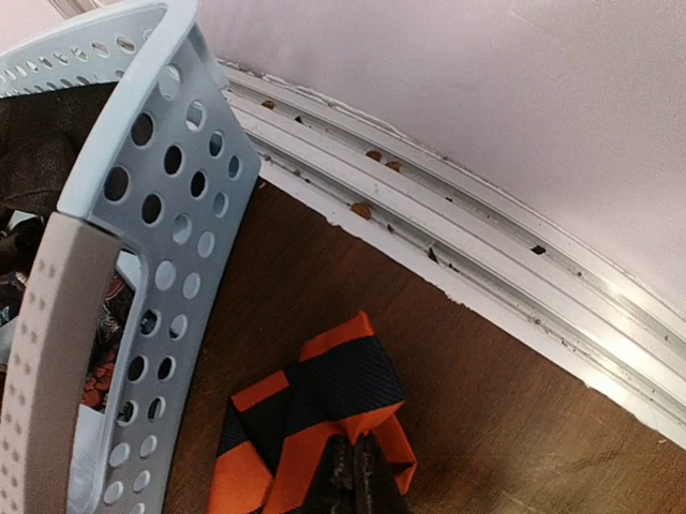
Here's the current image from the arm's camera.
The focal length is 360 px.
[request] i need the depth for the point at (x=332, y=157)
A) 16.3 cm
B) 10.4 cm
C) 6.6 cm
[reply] A)
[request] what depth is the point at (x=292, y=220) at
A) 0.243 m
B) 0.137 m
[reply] B)
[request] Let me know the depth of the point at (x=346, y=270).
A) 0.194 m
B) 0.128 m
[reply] B)
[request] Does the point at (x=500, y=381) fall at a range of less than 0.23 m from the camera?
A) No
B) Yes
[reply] B)
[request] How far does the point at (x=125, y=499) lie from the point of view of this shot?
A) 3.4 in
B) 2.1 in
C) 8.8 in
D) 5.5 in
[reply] A)
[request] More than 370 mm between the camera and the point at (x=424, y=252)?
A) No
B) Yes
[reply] A)
